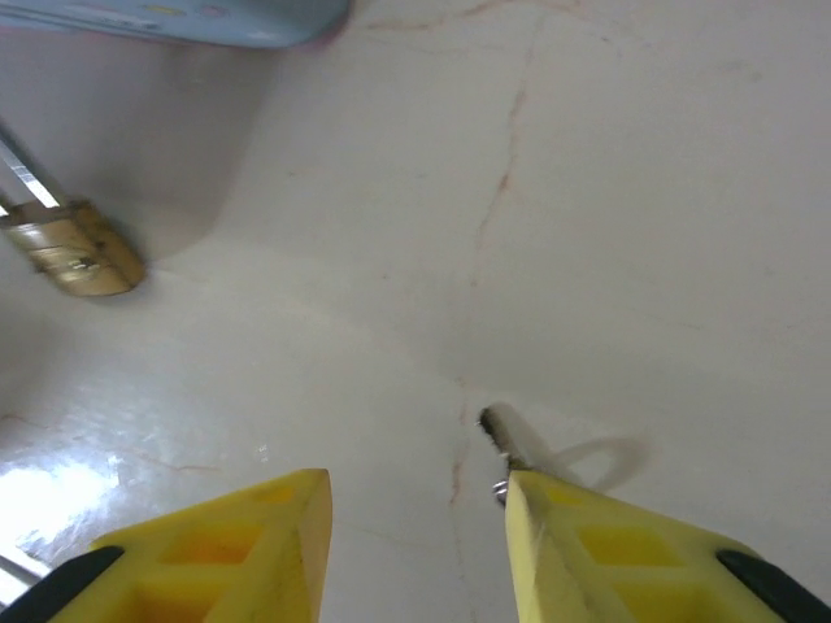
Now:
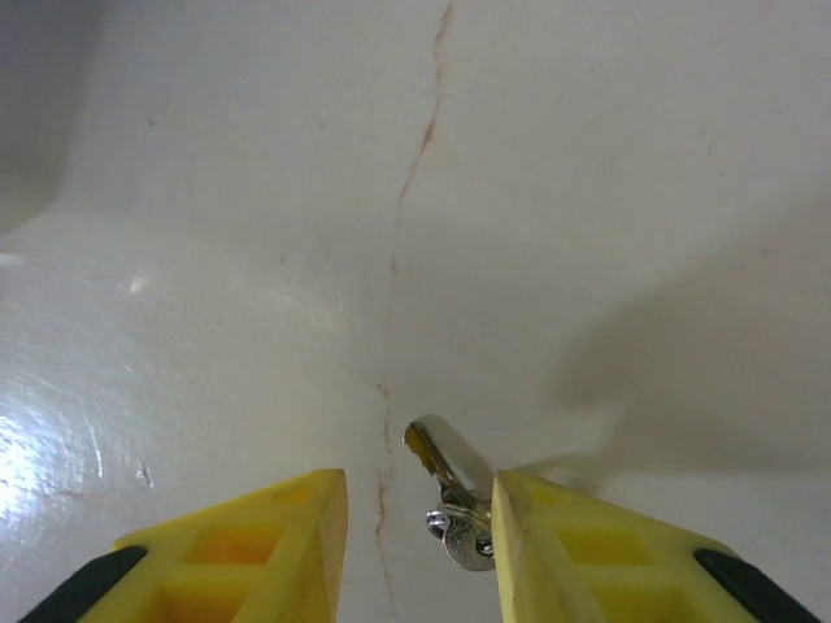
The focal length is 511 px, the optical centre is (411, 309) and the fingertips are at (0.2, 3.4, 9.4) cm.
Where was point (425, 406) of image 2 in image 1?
[496, 395]
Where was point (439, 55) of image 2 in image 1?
[513, 126]
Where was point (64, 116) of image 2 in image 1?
[226, 170]
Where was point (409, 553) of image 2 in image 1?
[477, 522]
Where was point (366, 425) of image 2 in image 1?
[447, 410]
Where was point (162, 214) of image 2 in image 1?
[293, 242]
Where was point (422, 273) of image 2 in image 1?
[496, 287]
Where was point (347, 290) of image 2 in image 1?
[434, 300]
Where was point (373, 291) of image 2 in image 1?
[455, 301]
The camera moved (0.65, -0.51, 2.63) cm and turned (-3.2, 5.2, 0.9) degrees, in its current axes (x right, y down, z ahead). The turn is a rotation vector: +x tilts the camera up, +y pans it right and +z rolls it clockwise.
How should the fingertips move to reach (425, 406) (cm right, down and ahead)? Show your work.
Same point in image 1: (496, 395)
Lens distortion: small
Corrected for the turn = (496, 395) rotated by (3.2, -5.2, -0.9) degrees = (450, 364)
Shift in y = 364 - 406 = -42 px
Pixels from centre = 364 - 309 = 55 px
Depth = (focal length × move down - pixels from centre × move ahead) / shift = (511 × (-0.51) - 55 × 2.63) / (-42) = (-260.61 - 144.65) / (-42) = -405.26 / (-42) = 9.6 cm
Right of the camera = (x - centre x) × depth / focal length = (425 - 411) × 9.6 / 511 = 0.3 cm
Down from the camera = (y - centre y) × depth / focal length = (406 - 309) × 9.6 / 511 = 1.8 cm
From the fingertips = (right, down, depth) - fingertips = (0.3, 1.8, 9.6) - (0.2, 3.4, 9.4) = (0.1, -1.6, 0.2) cm
Between the fingers? maybe
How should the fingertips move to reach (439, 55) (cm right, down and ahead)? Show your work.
Same point in image 1: (513, 126)
Lens distortion: small
Corrected for the turn = (513, 126) rotated by (3.2, -5.2, -0.9) degrees = (464, 95)
Shift in y = 95 - 55 = 40 px
Pixels from centre = 95 - 309 = -214 px
Depth = (focal length × move down - pixels from centre × move ahead) / shift = (511 × (-0.51) - (-214) × 2.63) / 40 = (-260.61 - (-562.82)) / 40 = 302.21 / 40 = 7.6 cm
Right of the camera = (x - centre x) × depth / focal length = (439 - 411) × 7.6 / 511 = 0.4 cm
Down from the camera = (y - centre y) × depth / focal length = (55 - 309) × 7.6 / 511 = -3.8 cm
From the fingertips = (right, down, depth) - fingertips = (0.4, -3.8, 7.6) - (0.2, 3.4, 9.4) = (0.2, -7.2, -1.8) cm
Between the fingers? no
